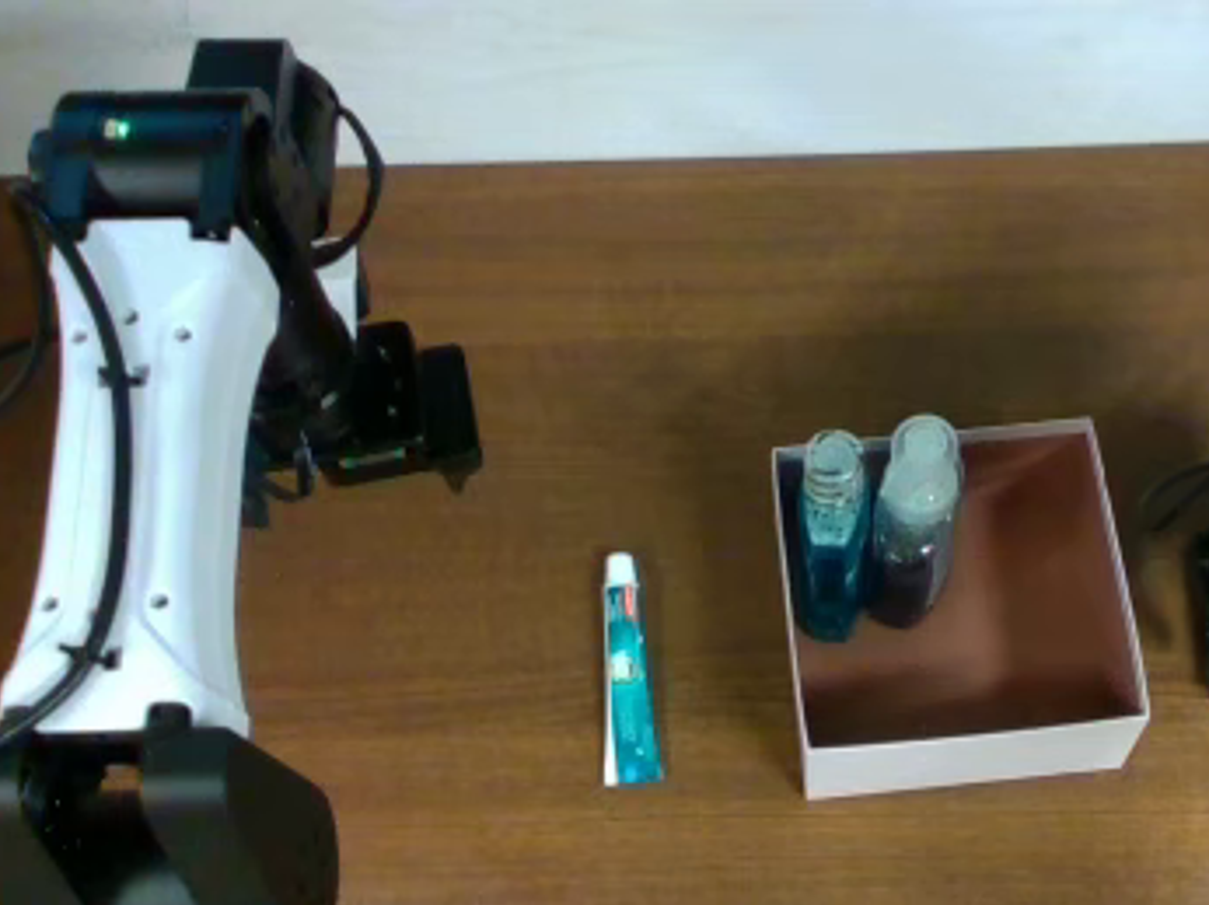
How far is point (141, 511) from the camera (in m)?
0.51
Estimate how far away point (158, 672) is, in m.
0.49
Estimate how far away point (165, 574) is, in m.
0.50
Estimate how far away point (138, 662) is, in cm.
49.3
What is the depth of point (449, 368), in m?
0.75
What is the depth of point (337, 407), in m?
0.69
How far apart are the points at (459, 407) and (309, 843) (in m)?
0.26
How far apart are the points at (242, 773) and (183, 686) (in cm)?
3.3
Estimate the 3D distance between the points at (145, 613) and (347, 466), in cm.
22.4
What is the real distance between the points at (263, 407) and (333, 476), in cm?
5.7
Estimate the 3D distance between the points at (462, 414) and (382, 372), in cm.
4.0
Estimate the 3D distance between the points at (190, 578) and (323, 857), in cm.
11.7
